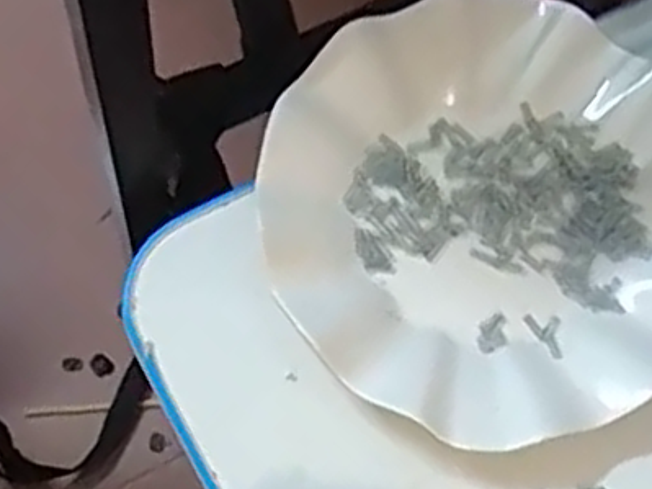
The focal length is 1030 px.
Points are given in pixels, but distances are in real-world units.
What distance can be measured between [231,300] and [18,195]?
3.745 feet

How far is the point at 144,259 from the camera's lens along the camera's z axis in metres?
0.42

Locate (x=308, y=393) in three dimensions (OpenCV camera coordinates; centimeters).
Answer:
(-0.7, 5.9, 40.3)

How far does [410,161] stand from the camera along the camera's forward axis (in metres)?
0.44

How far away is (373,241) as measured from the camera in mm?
425

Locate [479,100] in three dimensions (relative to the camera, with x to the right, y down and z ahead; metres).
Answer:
(0.066, -0.061, 0.450)

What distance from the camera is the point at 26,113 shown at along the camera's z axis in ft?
4.71

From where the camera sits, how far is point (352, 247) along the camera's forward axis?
42.1 centimetres

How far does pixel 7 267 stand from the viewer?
1516 mm

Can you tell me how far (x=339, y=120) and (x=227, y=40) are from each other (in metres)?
0.18

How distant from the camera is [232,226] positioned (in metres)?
0.43

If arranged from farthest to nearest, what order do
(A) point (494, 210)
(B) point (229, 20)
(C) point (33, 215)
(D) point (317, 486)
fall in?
1. (C) point (33, 215)
2. (B) point (229, 20)
3. (A) point (494, 210)
4. (D) point (317, 486)

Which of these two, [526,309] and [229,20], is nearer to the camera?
[526,309]

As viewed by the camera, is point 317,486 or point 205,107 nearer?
point 317,486

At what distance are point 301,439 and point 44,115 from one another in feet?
3.77

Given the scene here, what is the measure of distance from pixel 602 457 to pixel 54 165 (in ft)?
3.98

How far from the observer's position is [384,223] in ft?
1.41

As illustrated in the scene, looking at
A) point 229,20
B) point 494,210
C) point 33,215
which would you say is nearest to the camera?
point 494,210

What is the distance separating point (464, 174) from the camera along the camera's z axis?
0.44 metres

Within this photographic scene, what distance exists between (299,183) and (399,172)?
45mm

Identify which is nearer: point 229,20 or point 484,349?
point 484,349

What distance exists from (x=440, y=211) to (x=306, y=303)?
7.5 cm

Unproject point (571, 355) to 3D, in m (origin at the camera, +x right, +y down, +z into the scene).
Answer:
(0.097, 0.044, 0.409)
